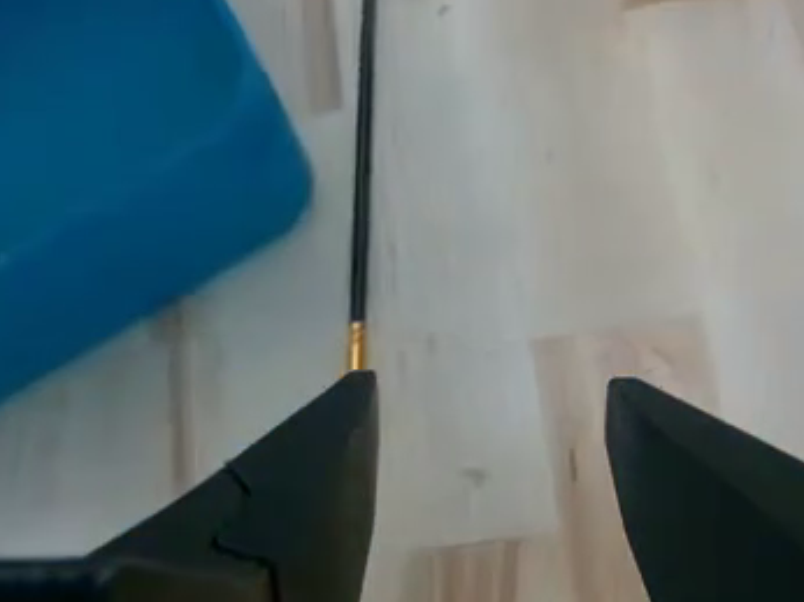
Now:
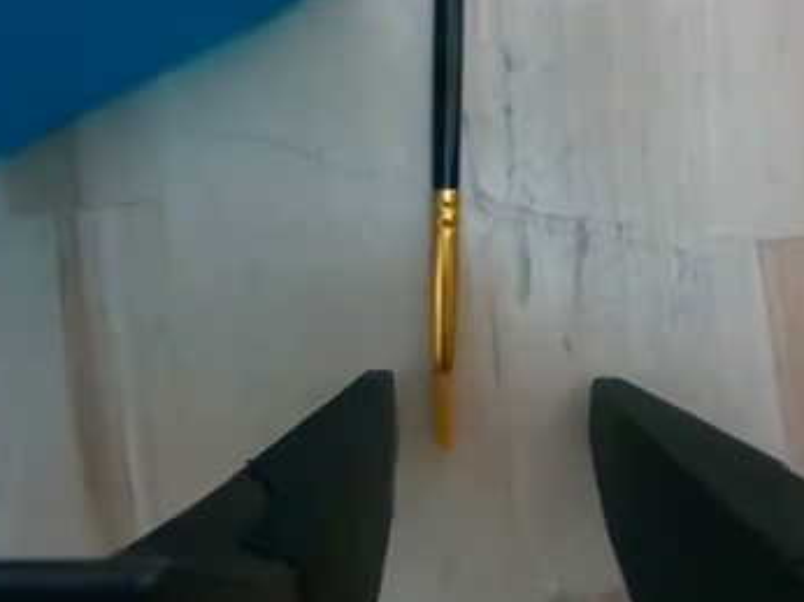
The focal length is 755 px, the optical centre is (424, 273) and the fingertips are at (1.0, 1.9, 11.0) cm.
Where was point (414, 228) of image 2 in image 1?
[342, 343]
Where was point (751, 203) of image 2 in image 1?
[526, 321]
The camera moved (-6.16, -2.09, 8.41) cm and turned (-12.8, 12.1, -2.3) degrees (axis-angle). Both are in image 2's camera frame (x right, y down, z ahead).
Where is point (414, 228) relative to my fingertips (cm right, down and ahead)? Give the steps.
Match in image 1: (342, 343)
Lens distortion: small
With the camera's turn undone = (342, 343) rotated by (12.8, -12.1, 2.3) degrees = (173, 165)
Parallax in x = 173 − 414 = -241 px
Pixels from centre = 173 − 424 = -251 px
Depth = (focal length × move right − pixels from centre × move ahead) / parallax = (755 × (-6.16) − (-251) × 8.41) / (-241) = (-4650.8 − (-2110.91)) / (-241) = -2539.89 / (-241) = 10.5 cm
Right of the camera = (x − centre x) × depth / focal length = (414 − 424) × 10.5 / 755 = -0.1 cm
Down from the camera = (y − centre y) × depth / focal length = (228 − 273) × 10.5 / 755 = -0.6 cm
From the fingertips = (right, down, depth) − fingertips = (-0.1, -0.6, 10.5) − (1.0, 1.9, 11.0) = (-1.1, -2.5, -0.5) cm
If I closed now, would that point be between the fingertips? no
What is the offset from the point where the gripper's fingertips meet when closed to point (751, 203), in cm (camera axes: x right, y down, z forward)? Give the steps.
Match in image 1: (526, 321)
Lens distortion: small
With the camera's turn undone = (526, 321) rotated by (12.8, -12.1, 2.3) degrees = (367, 152)
Parallax in x = 367 − 751 = -384 px
Pixels from centre = 367 − 424 = -57 px
Depth = (focal length × move right − pixels from centre × move ahead) / parallax = (755 × (-6.16) − (-57) × 8.41) / (-384) = (-4650.8 − (-479.37)) / (-384) = -4171.43 / (-384) = 10.9 cm
Right of the camera = (x − centre x) × depth / focal length = (751 − 424) × 10.9 / 755 = 4.7 cm
Down from the camera = (y − centre y) × depth / focal length = (203 − 273) × 10.9 / 755 = -1.0 cm
From the fingertips = (right, down, depth) − fingertips = (4.7, -1.0, 10.9) − (1.0, 1.9, 11.0) = (3.7, -2.9, -0.1) cm
If I closed now, would that point be between the fingertips? no
